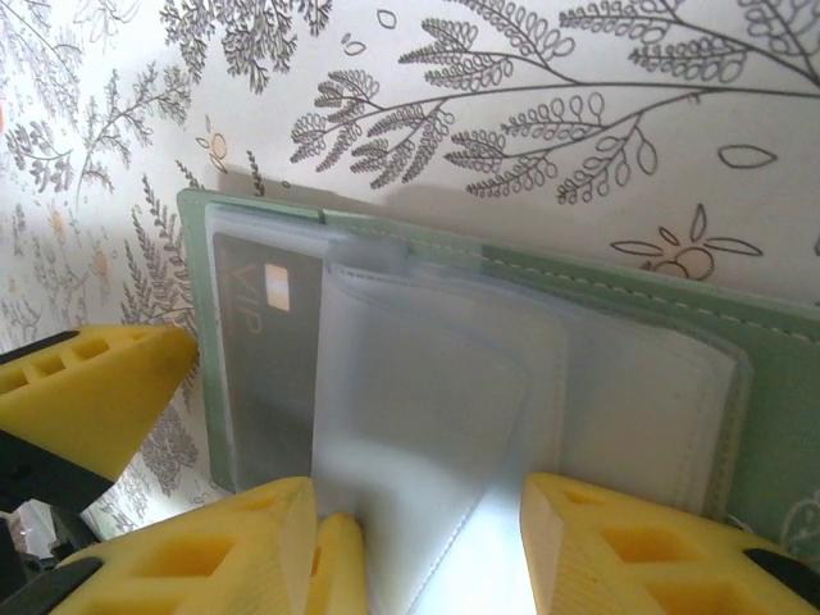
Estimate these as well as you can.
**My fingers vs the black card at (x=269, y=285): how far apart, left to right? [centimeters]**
left: 3.7

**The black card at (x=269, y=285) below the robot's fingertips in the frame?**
no

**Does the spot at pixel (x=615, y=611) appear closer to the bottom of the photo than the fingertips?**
yes

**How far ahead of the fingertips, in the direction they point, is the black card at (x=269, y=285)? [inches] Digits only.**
1.8

